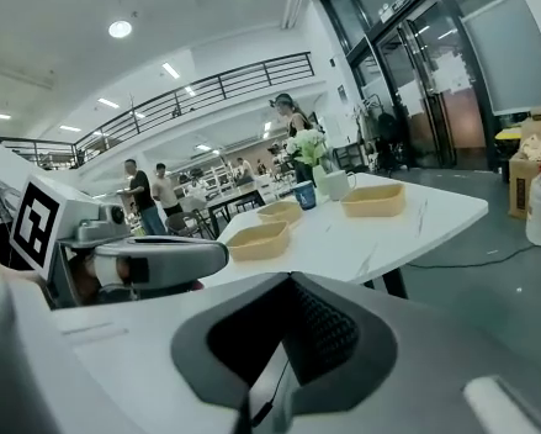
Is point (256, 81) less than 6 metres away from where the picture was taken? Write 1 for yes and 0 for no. 1
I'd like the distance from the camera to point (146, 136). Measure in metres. 4.02 metres
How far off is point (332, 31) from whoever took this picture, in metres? 2.72 metres
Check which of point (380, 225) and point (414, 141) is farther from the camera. point (414, 141)
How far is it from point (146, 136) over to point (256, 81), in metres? 3.13 metres
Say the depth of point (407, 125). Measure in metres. 2.50 metres
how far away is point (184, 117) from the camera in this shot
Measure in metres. 3.98 metres
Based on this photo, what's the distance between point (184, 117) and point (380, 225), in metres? 4.94 metres
